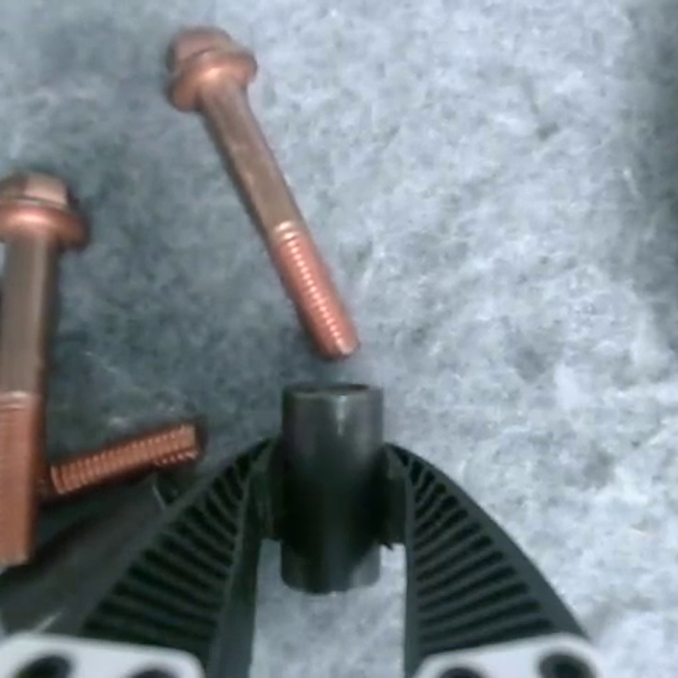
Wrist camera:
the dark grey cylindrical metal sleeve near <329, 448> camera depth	11cm
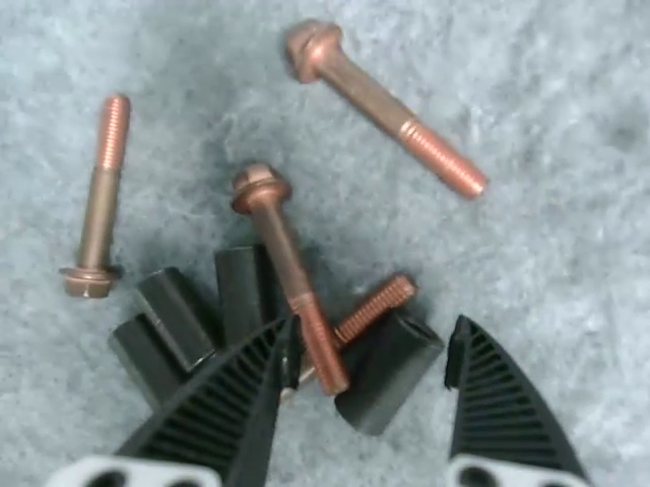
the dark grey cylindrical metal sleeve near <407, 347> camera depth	13cm
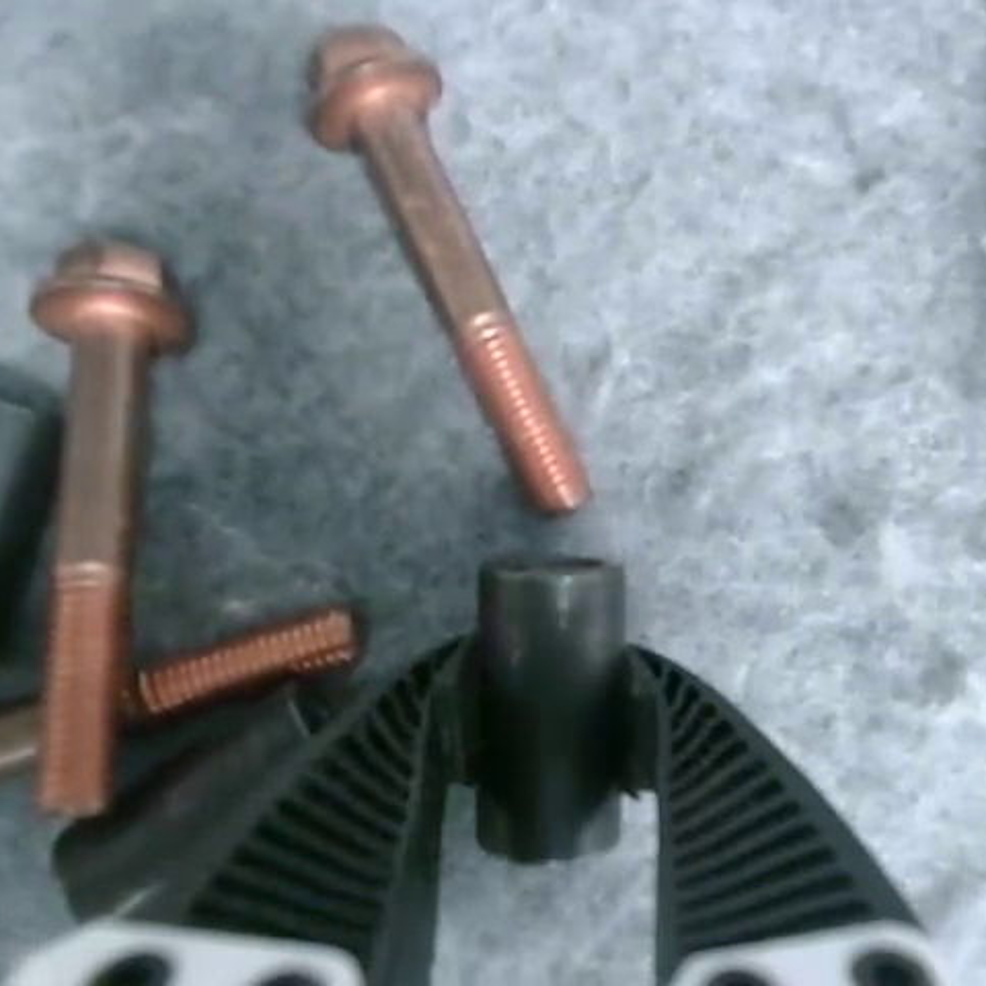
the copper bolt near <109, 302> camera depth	12cm
